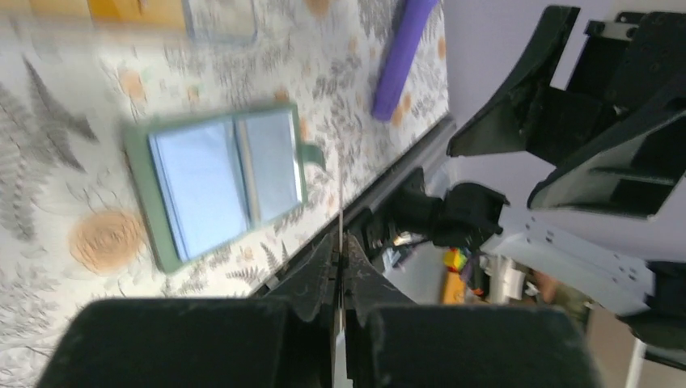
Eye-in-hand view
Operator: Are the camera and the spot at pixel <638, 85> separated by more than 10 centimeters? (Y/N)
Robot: Y.
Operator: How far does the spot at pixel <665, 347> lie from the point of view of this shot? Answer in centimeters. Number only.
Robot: 42.4
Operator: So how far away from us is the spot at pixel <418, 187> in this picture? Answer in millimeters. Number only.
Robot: 594
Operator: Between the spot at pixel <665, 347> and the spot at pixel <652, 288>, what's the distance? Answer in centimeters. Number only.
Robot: 7.5
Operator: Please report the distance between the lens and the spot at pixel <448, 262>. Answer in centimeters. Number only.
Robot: 81.4
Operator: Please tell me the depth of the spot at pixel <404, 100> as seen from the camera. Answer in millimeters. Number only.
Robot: 537
